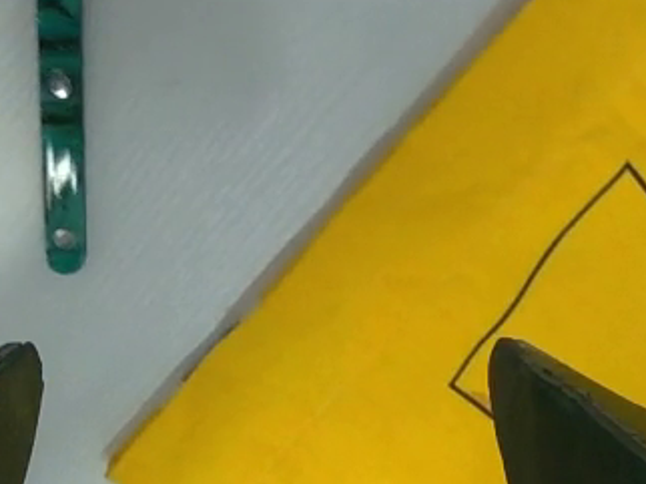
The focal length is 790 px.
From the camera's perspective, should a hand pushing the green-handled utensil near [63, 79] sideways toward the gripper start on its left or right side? Left
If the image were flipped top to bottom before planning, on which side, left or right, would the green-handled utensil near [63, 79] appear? Left
